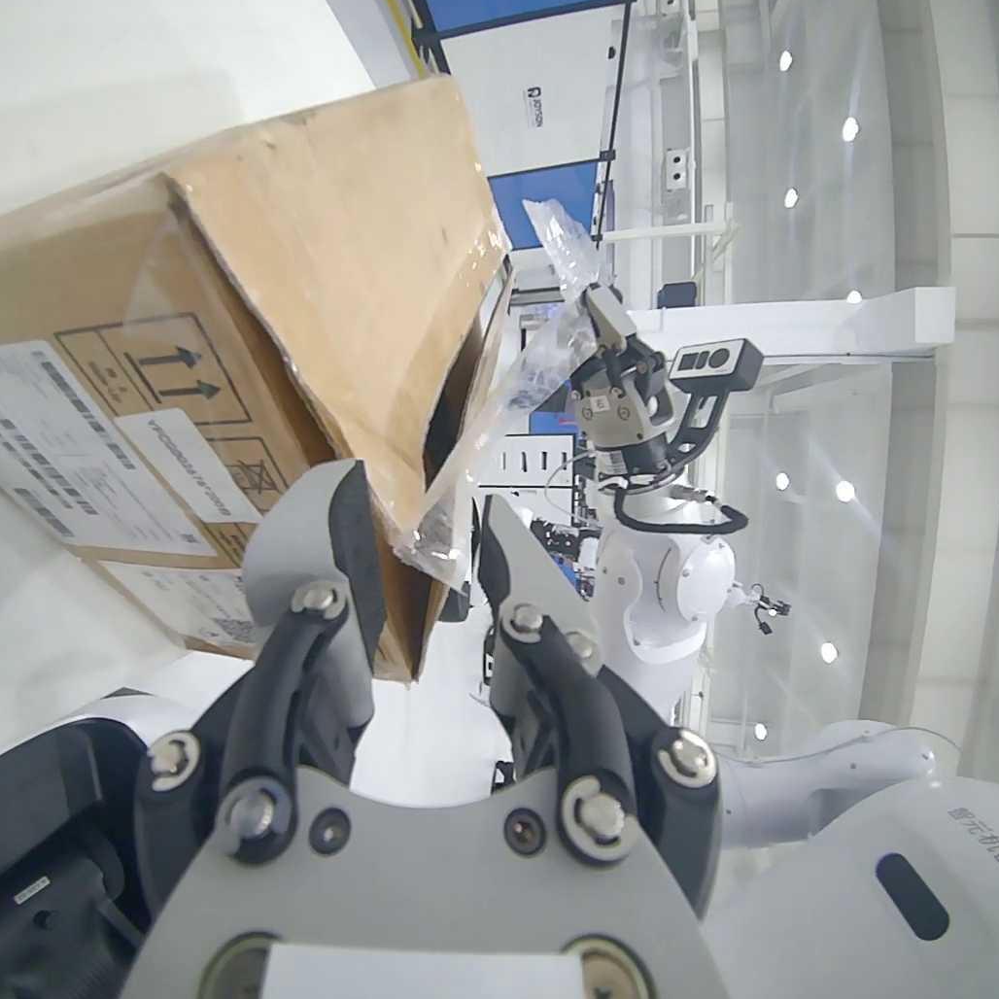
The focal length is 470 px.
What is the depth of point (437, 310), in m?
0.215
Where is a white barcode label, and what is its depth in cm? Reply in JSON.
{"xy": [15, 406], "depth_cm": 15.0}
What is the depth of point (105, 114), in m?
0.232
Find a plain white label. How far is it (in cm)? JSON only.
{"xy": [170, 441], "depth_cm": 14.5}
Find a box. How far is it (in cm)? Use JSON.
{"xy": [144, 349], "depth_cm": 12.0}
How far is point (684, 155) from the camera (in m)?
5.055
